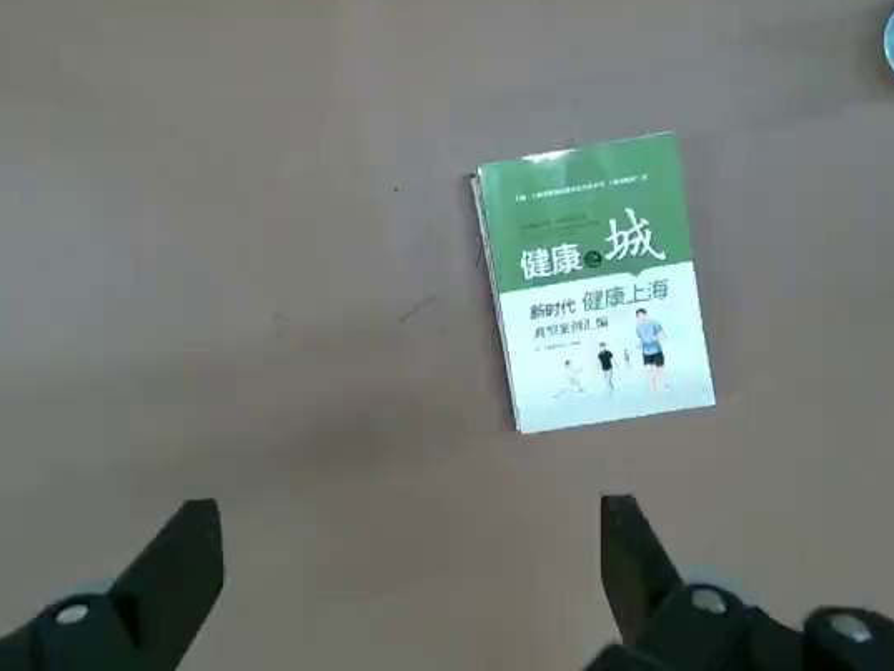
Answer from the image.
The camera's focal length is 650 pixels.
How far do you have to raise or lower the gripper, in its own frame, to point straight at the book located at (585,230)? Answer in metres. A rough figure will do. Up 0.05 metres
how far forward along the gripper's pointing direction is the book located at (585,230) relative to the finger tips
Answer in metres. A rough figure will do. Approx. 0.41 metres
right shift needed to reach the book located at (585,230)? Yes
